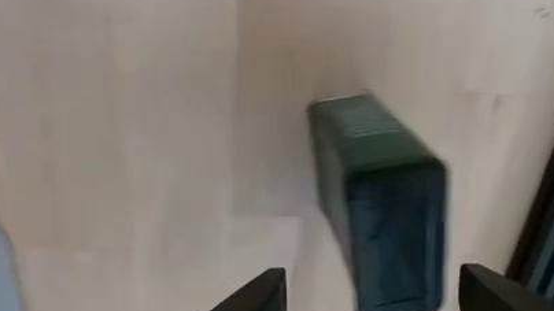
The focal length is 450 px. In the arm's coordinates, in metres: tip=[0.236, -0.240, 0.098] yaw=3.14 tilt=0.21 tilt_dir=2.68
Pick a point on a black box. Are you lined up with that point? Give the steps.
Black box: pixel (384, 213)
Going straight down, the gripper lands at: (344, 229)
Gap right in the picture ≈ 0.011 m
Gap up in the picture ≈ 0.006 m
Picture right, in the arm's axes = (cos(yaw), sin(yaw)) = (cos(3.14), sin(3.14)) = (-1.000, 0.002)
Picture up, in the arm's axes = (-sin(yaw), cos(yaw)) = (-0.002, -1.000)
Move = gap right · picture right + gap up · picture up = 0.011 · (-1.000, 0.002) + 0.006 · (-0.002, -1.000) = (-0.011, -0.006) m
Goal = tip + move = (0.236, -0.240) + (-0.011, -0.006) = (0.225, -0.246) m
Length of the move = √((-0.011)² + (-0.006)²) = 0.013 m
Lined up (within 0.02 m)? 0.013 < 0.02, so yes
